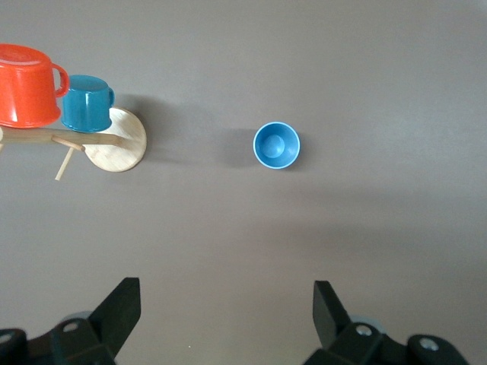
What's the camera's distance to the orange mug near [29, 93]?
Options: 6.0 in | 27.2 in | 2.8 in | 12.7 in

12.7 in

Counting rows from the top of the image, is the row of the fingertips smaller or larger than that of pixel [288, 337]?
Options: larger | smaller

smaller

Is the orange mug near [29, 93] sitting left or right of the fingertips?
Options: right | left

left

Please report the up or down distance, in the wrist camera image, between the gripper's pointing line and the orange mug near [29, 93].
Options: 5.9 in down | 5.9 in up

5.9 in up

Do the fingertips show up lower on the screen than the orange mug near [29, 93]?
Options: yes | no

yes

